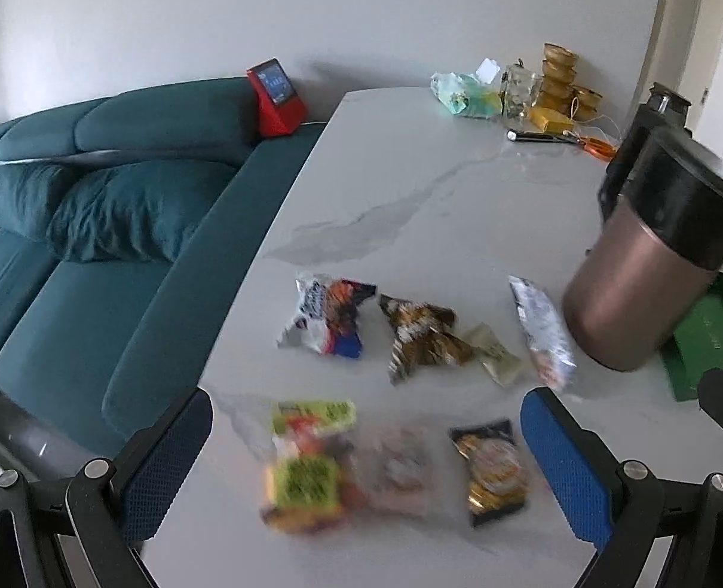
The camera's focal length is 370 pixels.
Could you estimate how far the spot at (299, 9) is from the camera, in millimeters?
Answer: 768 mm
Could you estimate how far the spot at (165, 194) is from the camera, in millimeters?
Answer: 831 mm
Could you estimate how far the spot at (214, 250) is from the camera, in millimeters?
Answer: 592 mm
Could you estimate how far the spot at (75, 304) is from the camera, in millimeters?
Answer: 800 mm
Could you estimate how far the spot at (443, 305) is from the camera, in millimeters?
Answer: 384 mm
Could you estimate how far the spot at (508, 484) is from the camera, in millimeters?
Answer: 243 mm
